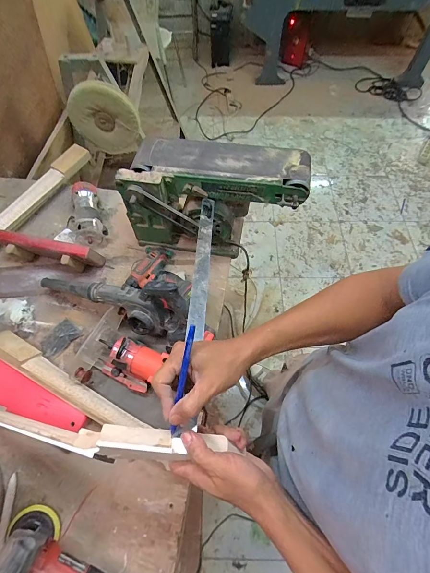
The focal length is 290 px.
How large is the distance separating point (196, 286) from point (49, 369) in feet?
1.437

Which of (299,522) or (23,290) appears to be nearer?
(299,522)

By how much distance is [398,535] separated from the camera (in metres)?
0.201

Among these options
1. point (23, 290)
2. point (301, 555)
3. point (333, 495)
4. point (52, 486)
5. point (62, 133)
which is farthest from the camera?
point (62, 133)

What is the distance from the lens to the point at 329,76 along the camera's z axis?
7.339 feet

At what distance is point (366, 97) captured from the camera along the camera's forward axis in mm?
2191

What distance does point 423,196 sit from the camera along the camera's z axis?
5.918 feet

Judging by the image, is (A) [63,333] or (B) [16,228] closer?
(A) [63,333]

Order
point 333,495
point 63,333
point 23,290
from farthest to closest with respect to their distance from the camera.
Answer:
1. point 23,290
2. point 63,333
3. point 333,495

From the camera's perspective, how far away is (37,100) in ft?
4.061

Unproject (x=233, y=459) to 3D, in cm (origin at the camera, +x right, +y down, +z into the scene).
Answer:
(2.2, 20.3, 34.4)

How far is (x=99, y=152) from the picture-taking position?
6.112 feet

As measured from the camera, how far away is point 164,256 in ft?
2.639

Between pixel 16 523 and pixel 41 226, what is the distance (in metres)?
0.761

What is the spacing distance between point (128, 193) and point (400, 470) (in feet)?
2.153

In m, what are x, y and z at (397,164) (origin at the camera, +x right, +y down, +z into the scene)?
(1.194, -0.798, 1.923)

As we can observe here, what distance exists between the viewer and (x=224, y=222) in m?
0.738

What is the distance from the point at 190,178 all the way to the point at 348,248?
130.6 cm

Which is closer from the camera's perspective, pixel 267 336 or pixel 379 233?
pixel 267 336

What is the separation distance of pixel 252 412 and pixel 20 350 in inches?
37.96

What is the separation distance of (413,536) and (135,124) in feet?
4.283

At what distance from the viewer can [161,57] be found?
2054 millimetres

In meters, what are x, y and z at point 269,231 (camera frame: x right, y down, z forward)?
(0.331, -0.334, 1.766)
